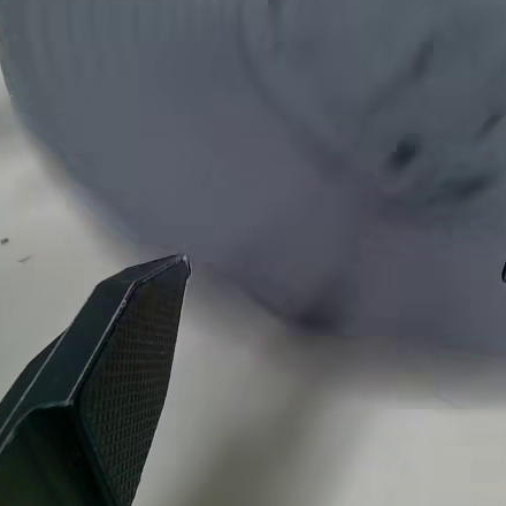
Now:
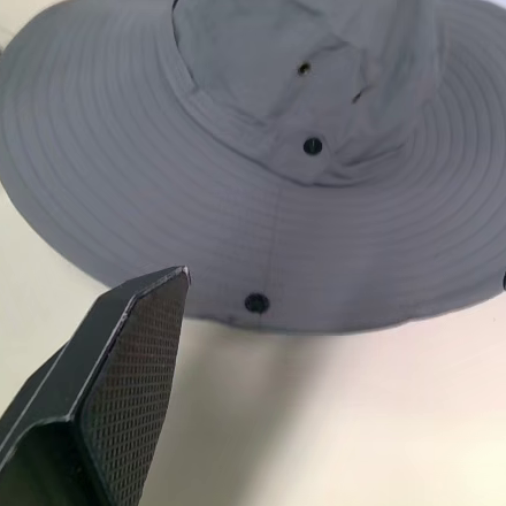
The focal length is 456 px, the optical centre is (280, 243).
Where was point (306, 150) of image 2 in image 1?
moved
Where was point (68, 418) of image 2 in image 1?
on the gripper
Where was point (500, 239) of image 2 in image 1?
out of view
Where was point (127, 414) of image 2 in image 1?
on the gripper
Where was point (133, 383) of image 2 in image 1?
on the gripper
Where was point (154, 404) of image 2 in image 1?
on the gripper
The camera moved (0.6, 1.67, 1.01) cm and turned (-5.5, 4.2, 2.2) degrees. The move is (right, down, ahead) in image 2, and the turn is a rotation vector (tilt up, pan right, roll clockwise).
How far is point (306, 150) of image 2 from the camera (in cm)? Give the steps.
In image 1: it moved, so can't triangulate
Depth ≈ 19.2 cm
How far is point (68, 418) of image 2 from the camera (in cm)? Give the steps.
In image 1: it moves with the camera, so can't triangulate
Depth ≈ 5.5 cm
